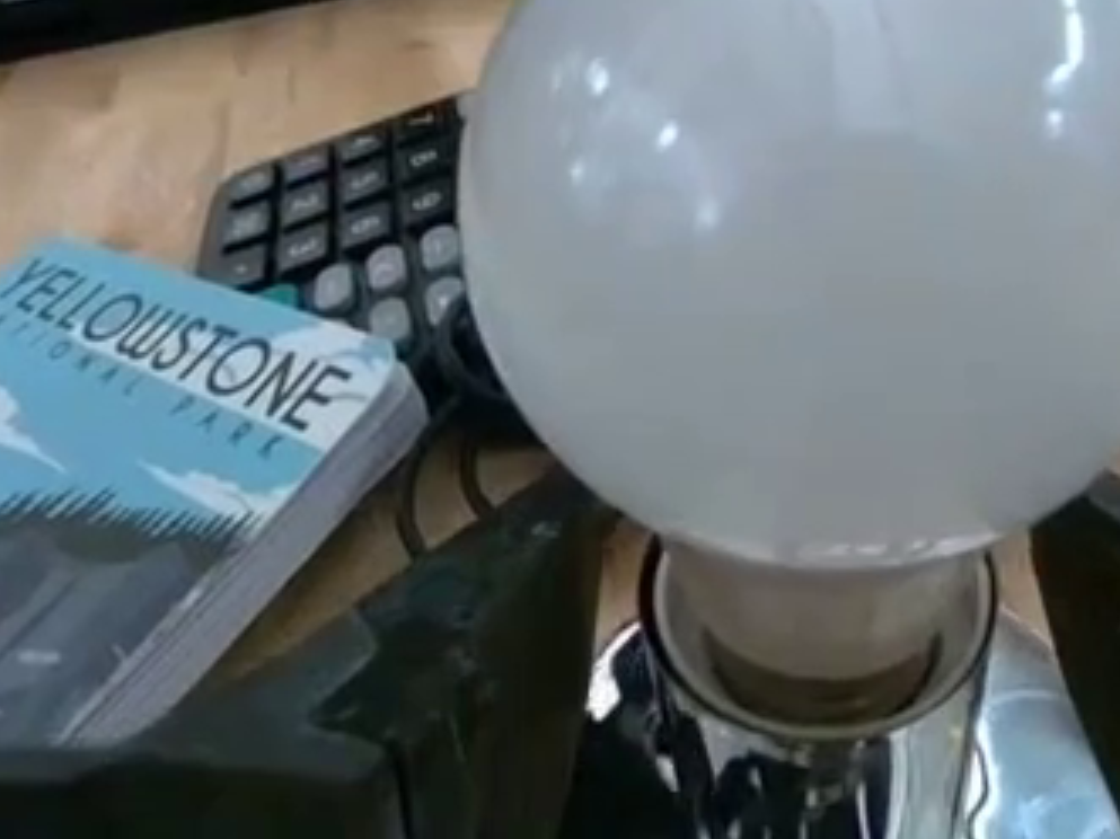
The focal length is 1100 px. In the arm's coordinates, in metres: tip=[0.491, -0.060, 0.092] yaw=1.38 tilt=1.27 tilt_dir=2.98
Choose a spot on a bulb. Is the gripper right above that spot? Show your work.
Bulb: pixel (840, 157)
Spot straight below the gripper: (824, 533)
Offset right in the image ≈ 0.001 m
Offset up in the image ≈ -0.018 m, ignoring height (the point only appears above the landing spot because of the viewpoint)
Image right, in the arm's axes = (cos(yaw), sin(yaw)) = (cos(1.38), sin(1.38)) = (0.190, 0.982)
Image up, in the arm's axes = (-sin(yaw), cos(yaw)) = (-0.982, 0.190)
Move = offset right * image right + offset up * image up = 0.001 * (0.190, 0.982) + (-0.018) * (-0.982, 0.190) = (0.018, -0.002) m
Goal = tip + move = (0.491, -0.060) + (0.018, -0.002) = (0.509, -0.062) m
Length of the move = sqrt(0.018^2 + (-0.002)^2) = 0.018 m
Lined up (within 0.02 m)? 0.018 < 0.02, so yes
